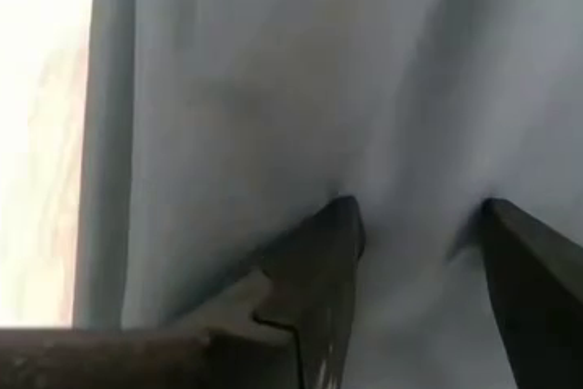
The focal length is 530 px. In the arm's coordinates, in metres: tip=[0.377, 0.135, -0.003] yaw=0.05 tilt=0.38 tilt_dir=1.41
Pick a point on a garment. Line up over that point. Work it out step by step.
Garment: at (405, 222)
Where the gripper would land: (416, 224)
Gap right in the image ≈ -0.002 m
Gap up in the image ≈ 0.001 m
Image right, in the arm's axes = (cos(yaw), sin(yaw)) = (cos(0.05), sin(0.05)) = (0.999, 0.050)
Image up, in the arm's axes = (-sin(yaw), cos(yaw)) = (-0.050, 0.999)
Move = gap right * image right + gap up * image up = -0.002 * (0.999, 0.050) + 0.001 * (-0.050, 0.999) = (-0.002, 0.001) m
New position = tip + move = (0.377, 0.135) + (-0.002, 0.001) = (0.375, 0.136) m
Length of the move = sqrt((-0.002)^2 + 0.001^2) = 0.002 m
Lined up before the move (within 0.02 m)? 0.002 < 0.02, so yes
